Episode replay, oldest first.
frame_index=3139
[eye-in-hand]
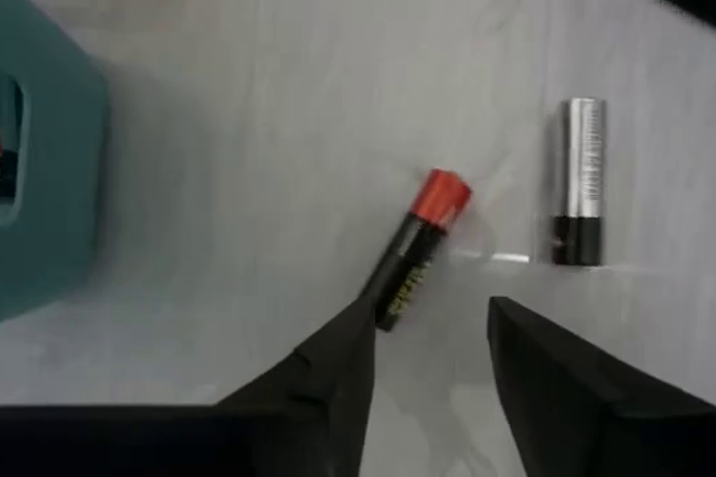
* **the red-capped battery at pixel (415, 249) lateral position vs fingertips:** left: 0.3 cm
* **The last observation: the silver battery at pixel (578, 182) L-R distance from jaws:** right: 4.3 cm
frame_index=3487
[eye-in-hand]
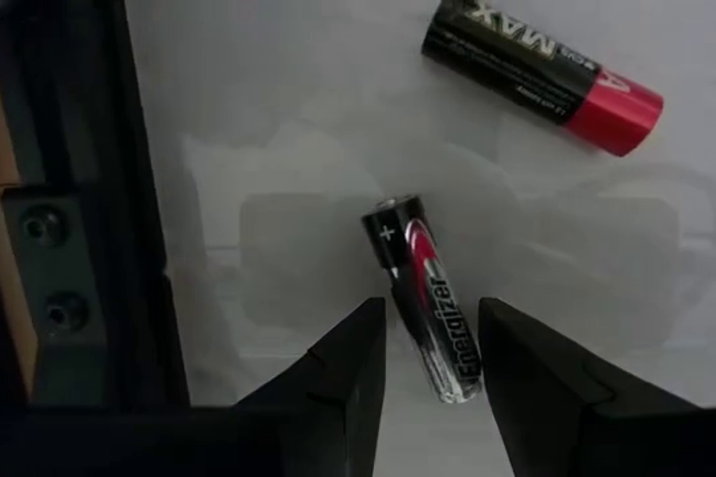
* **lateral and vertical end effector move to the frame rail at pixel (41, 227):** left: 7.8 cm; up: 3.0 cm
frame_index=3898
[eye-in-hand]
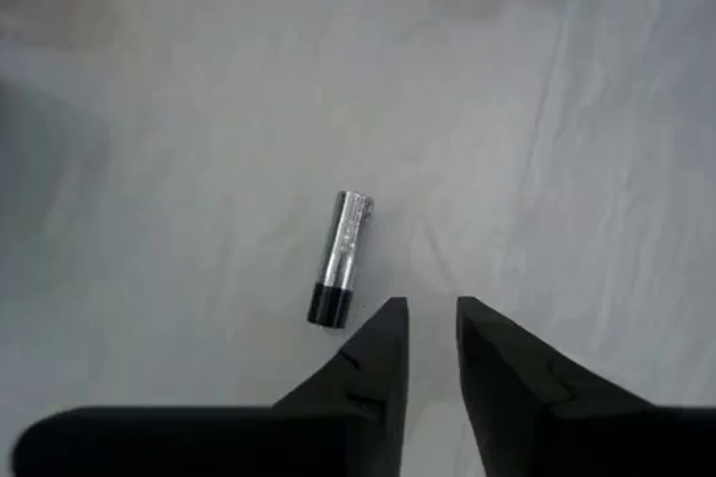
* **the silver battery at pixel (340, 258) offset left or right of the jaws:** left: 2.7 cm
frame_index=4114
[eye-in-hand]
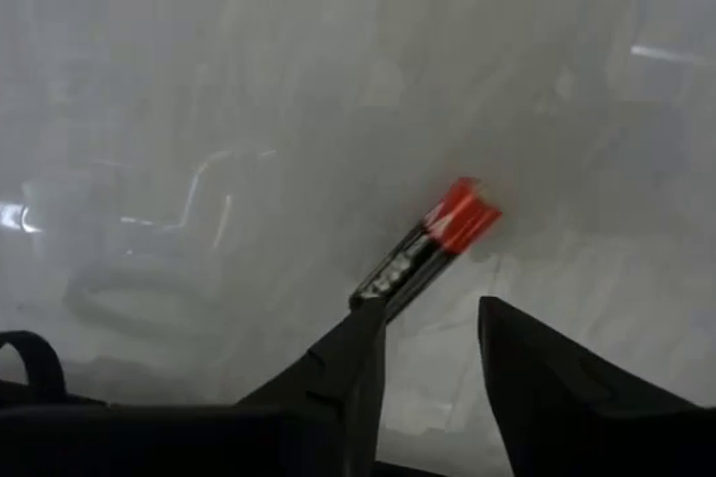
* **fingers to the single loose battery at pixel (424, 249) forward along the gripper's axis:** 0.8 cm
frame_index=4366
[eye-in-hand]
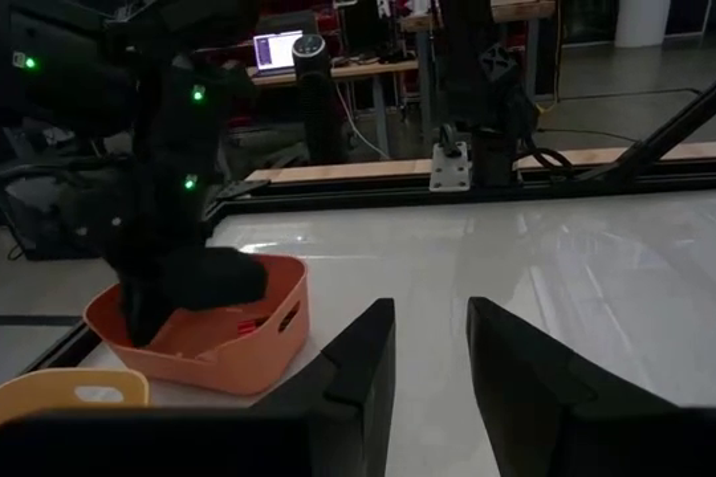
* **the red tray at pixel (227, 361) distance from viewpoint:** 28.4 cm
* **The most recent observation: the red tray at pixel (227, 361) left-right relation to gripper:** left
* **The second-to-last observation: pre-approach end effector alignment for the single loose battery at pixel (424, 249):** left: 0.1 cm; up: 1.5 cm
